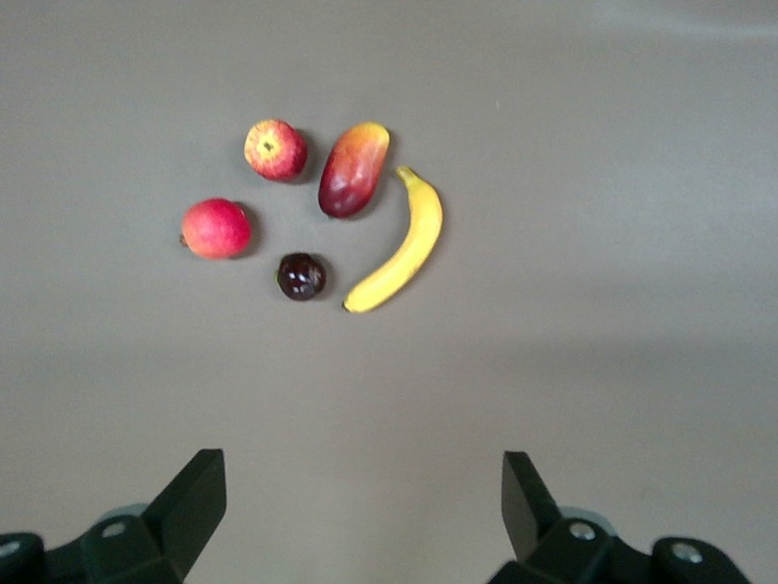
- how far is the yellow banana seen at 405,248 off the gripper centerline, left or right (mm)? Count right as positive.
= 25
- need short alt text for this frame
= Assorted fruit on a grey surface
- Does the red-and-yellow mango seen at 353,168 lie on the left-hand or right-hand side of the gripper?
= left
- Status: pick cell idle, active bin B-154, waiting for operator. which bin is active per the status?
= B-154
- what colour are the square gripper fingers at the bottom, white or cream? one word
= Black
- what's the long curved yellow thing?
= a banana
